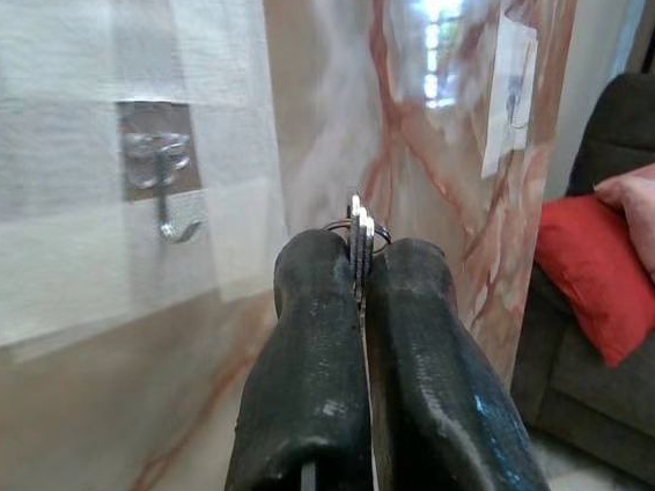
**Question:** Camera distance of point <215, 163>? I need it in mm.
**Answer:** 138 millimeters.

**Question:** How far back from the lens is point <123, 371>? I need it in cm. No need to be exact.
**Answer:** 13 centimeters.

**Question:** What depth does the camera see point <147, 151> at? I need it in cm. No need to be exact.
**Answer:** 12 centimeters.

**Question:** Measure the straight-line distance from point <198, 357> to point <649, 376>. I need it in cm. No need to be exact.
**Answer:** 103 centimeters.

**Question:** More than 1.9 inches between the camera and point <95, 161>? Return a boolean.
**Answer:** True

